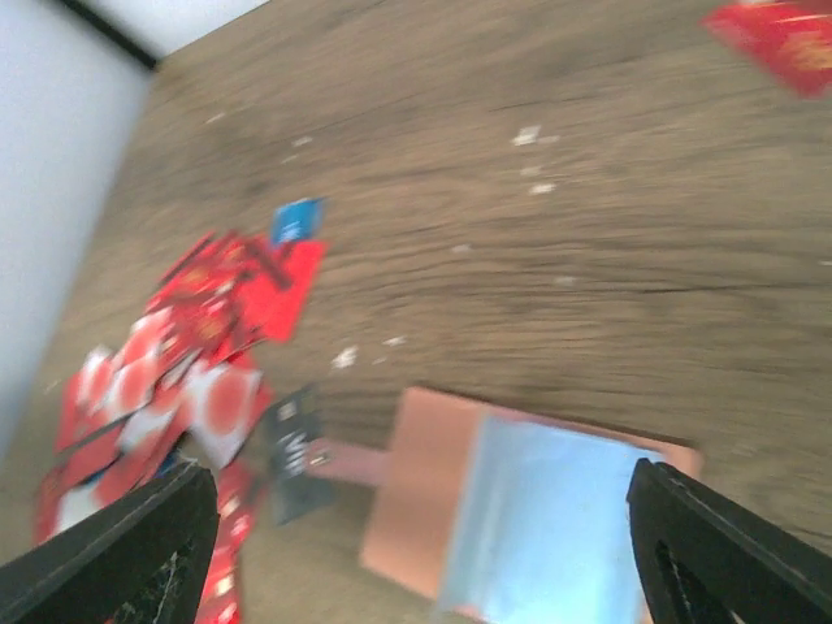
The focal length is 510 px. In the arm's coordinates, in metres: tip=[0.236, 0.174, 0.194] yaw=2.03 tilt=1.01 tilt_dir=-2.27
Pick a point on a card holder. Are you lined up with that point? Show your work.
Card holder: at (541, 546)
Going straight down, the gripper lands at: (627, 531)
Offset right in the picture: about -0.038 m
Offset up in the picture: about -0.006 m
Picture right, in the arm's axes = (cos(yaw), sin(yaw)) = (cos(2.03), sin(2.03)) = (-0.443, 0.896)
Picture up, in the arm's axes = (-sin(yaw), cos(yaw)) = (-0.896, -0.443)
Move = offset right * picture right + offset up * picture up = -0.038 * (-0.443, 0.896) + (-0.006) * (-0.896, -0.443) = (0.022, -0.031) m
Target = tip + move = (0.236, 0.174) + (0.022, -0.031) = (0.258, 0.143) m
Length of the move = sqrt(0.022^2 + (-0.031)^2) = 0.038 m
Lined up (within 0.02 m)? 0.038 >= 0.02, so no
